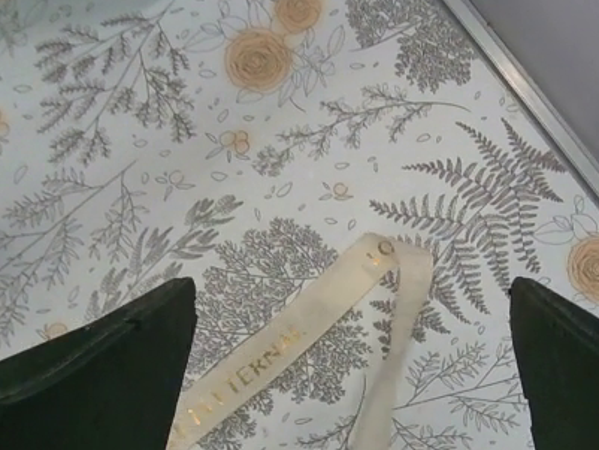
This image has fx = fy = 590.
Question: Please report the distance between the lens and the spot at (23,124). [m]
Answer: around 0.351 m

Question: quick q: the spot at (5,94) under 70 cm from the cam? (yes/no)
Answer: yes

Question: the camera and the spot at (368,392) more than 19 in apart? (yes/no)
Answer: no

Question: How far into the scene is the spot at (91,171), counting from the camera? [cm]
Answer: around 34.6 cm

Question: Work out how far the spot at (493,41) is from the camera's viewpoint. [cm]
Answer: around 36.3 cm

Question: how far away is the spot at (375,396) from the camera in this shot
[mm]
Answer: around 323 mm

